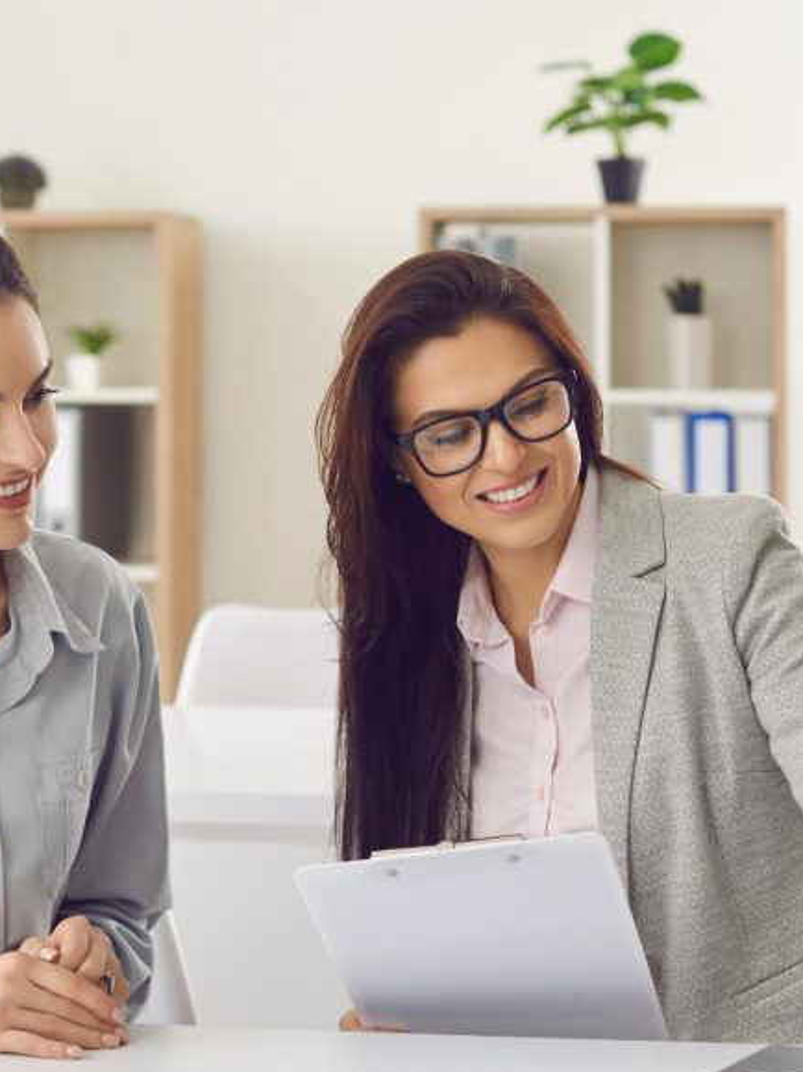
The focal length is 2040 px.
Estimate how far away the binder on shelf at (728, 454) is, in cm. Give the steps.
Endpoints: (697, 411), (697, 493)
Actual size ~ 17.9 cm
Apparent size = 493 - 411 = 82 px
Depth = focal length * actual size / apparent size = 2040 * 17.9 / 82 = 445.3 cm
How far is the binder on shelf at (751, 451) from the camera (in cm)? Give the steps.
Endpoints: (753, 415), (753, 495)
Actual size ~ 17.4 cm
Apparent size = 495 - 415 = 80 px
Depth = focal length * actual size / apparent size = 2040 * 17.4 / 80 = 443.7 cm
